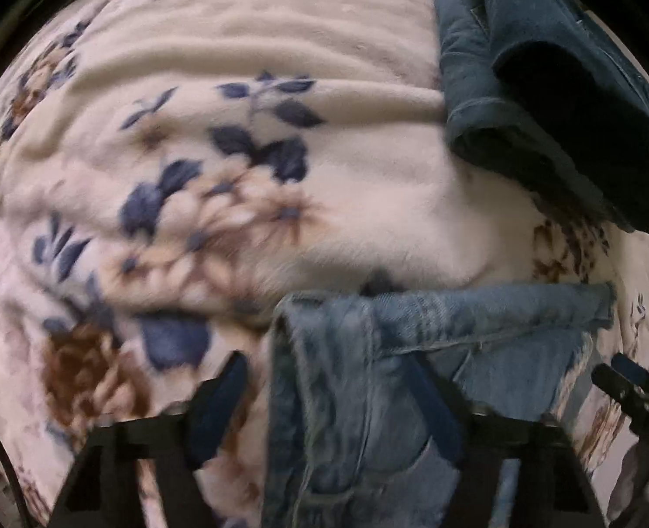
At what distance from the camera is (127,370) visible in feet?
0.442

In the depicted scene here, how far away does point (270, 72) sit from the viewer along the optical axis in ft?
0.502

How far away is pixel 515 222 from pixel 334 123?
0.155m

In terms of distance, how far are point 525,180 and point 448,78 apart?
10.5 centimetres

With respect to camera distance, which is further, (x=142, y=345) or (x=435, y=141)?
(x=435, y=141)

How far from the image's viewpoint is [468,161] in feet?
0.555

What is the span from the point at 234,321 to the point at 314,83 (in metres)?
0.166

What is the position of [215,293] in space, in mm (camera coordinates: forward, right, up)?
(143, -62, -16)

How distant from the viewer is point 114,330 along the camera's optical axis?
13.5 cm

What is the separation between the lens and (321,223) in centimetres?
15.3

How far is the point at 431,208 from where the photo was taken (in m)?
0.163

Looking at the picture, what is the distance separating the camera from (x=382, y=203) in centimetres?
15.9

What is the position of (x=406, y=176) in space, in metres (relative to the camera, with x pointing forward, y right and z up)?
(0.162, 0.053, 0.057)

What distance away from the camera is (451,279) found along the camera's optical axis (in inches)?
6.41

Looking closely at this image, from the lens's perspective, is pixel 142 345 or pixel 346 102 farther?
pixel 346 102

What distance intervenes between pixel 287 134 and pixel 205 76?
86 mm

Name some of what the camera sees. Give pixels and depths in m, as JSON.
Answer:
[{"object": "floral blanket", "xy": [193, 168], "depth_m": 0.146}]

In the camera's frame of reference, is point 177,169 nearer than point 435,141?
Yes
